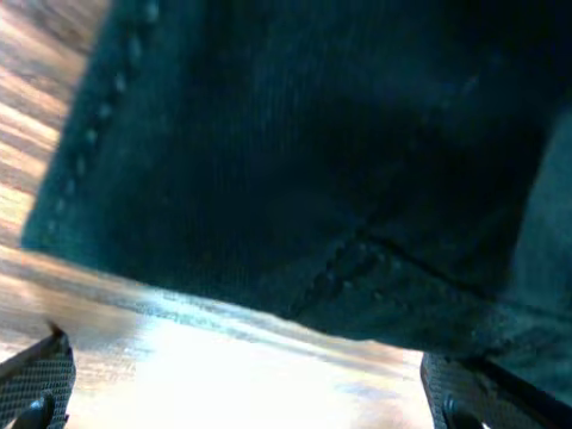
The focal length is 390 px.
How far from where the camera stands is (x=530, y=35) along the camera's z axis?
0.054 meters

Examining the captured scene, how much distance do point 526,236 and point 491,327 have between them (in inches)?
1.06

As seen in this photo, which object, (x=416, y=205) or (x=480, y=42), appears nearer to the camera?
(x=480, y=42)

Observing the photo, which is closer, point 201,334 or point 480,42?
point 480,42

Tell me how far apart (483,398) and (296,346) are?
0.053 metres

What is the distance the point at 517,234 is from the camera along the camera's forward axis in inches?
3.44

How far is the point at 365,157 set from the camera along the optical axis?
0.202 ft

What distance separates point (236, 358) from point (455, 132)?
0.087 m

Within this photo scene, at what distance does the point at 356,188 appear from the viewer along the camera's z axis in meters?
0.066

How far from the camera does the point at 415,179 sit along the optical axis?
68 millimetres

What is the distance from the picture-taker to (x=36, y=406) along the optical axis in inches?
3.03

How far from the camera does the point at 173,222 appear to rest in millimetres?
63

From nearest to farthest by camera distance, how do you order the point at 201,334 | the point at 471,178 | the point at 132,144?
1. the point at 132,144
2. the point at 471,178
3. the point at 201,334

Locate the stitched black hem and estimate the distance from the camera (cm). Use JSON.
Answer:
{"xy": [379, 277], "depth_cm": 8.2}

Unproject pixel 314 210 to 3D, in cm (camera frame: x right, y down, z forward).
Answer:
(0.5, -0.1, 6.6)

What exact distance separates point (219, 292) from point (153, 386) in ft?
0.220

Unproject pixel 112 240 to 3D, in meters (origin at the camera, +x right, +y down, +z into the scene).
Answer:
(-0.030, 0.004, 0.065)

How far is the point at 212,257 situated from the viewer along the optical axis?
0.070 m
